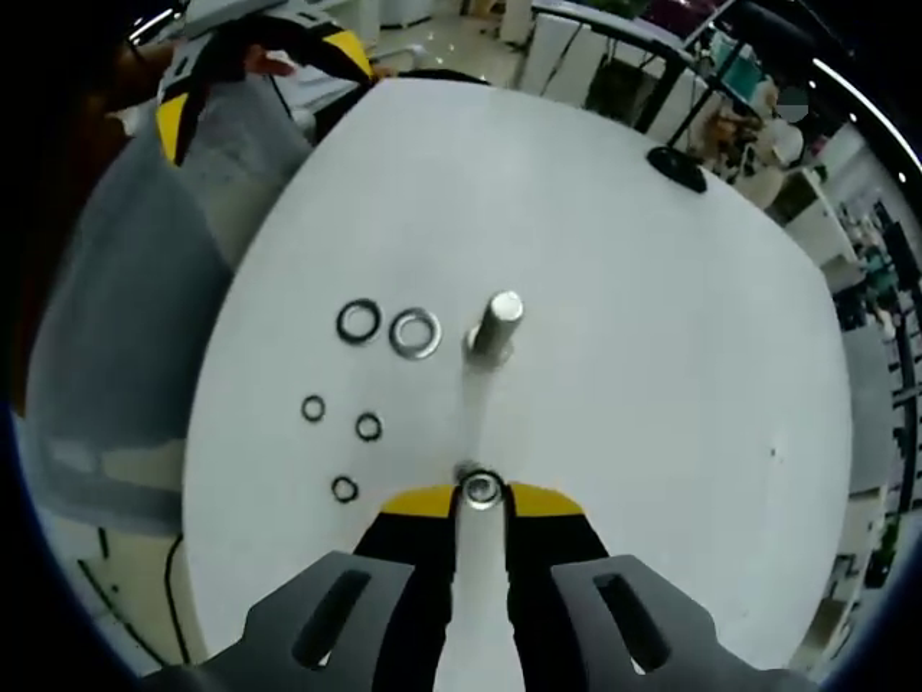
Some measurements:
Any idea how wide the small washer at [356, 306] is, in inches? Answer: The physical width of the small washer at [356, 306] comes out to 1.4 inches.
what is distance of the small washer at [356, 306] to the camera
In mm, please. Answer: In this image, the depth of the small washer at [356, 306] is roughly 206 millimetres.
